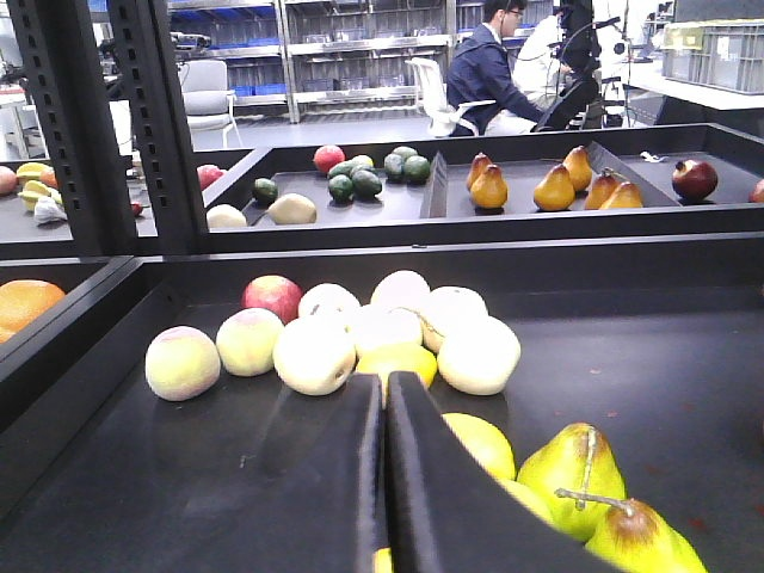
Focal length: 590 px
Prompt: What left/right and up/down correction puts the pear seen at (573, 472) dead ahead of the jaws?
A: 13 centimeters right / 20 centimeters down
B: 13 centimeters right / 20 centimeters up
C: 13 centimeters left / 20 centimeters down
D: 13 centimeters left / 20 centimeters up
Response: A

Prompt: After a 40 centimeters push forward along its pointing axis, is the end effector still shy of the pear seen at (573, 472)?
A: Yes
B: No
Response: B

